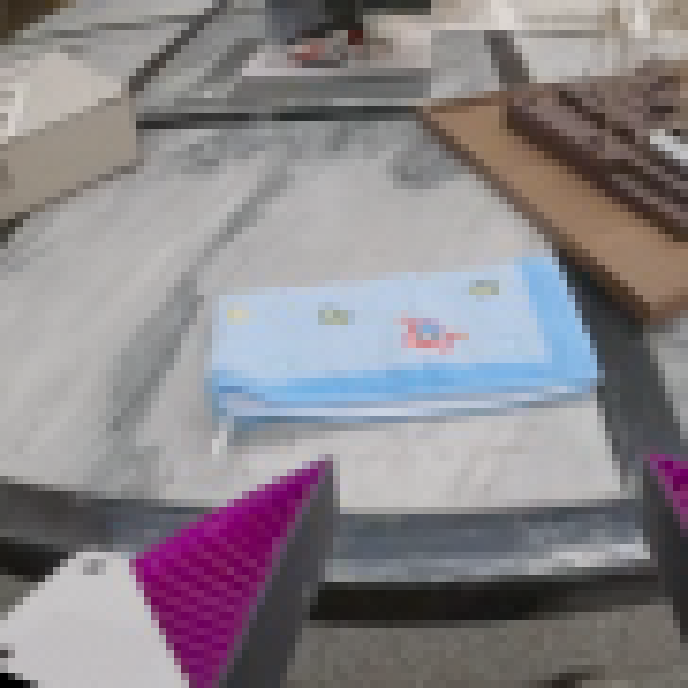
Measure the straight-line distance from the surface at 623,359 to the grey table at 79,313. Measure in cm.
42.7 cm
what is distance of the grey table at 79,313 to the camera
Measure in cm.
52.6 cm
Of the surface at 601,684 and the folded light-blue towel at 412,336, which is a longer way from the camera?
The surface at 601,684
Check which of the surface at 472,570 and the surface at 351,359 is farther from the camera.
The surface at 351,359
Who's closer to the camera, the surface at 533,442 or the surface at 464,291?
The surface at 533,442
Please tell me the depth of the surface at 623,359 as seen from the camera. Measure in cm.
42.9 cm
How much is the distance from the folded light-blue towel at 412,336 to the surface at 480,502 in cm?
13.4 cm
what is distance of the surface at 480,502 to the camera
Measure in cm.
36.1 cm
